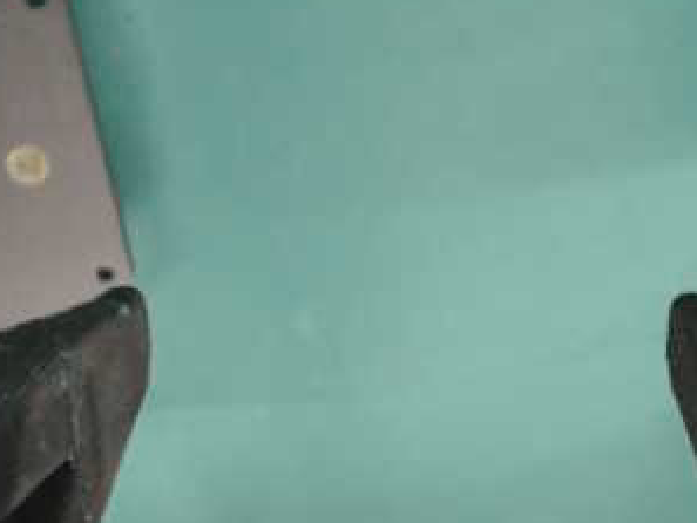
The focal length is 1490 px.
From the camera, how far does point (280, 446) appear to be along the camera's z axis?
0.466 meters

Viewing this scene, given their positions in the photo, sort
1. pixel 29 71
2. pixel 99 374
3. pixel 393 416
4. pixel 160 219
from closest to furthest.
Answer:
1. pixel 99 374
2. pixel 29 71
3. pixel 160 219
4. pixel 393 416

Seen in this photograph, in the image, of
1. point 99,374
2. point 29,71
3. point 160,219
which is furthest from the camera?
point 160,219

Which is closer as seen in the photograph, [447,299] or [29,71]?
[29,71]

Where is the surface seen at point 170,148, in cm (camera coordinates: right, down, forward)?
(-4.9, -3.1, 41.5)

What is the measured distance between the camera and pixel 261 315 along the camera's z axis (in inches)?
17.43

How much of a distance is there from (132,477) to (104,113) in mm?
123

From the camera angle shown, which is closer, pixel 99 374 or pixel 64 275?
pixel 99 374

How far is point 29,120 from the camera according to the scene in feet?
1.301

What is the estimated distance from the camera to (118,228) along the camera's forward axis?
40.8 cm

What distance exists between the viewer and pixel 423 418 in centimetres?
46.3

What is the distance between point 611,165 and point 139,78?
0.135m

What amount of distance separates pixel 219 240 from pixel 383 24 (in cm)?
7.9

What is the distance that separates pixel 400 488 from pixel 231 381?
0.220 ft

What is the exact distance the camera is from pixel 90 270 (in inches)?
16.34

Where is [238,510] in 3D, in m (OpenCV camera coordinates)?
(-0.035, 0.079, 0.477)

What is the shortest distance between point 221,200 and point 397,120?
5.5cm

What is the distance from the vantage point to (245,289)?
43.8 centimetres

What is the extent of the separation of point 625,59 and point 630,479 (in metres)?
0.145

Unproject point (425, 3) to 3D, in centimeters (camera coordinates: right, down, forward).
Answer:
(2.1, -6.9, 39.9)

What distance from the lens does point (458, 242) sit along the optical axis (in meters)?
0.434

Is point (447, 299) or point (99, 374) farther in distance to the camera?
point (447, 299)

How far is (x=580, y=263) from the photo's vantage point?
0.440 m
